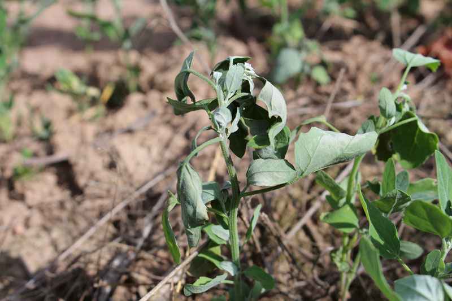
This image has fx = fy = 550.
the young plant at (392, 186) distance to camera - 322 mm.
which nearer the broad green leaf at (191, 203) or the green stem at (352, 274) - The broad green leaf.
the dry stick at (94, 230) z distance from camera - 458 mm.
